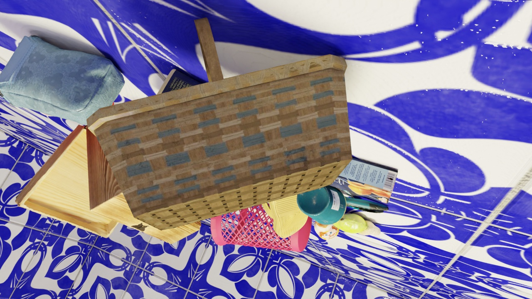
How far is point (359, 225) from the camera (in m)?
0.894
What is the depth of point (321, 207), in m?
0.662
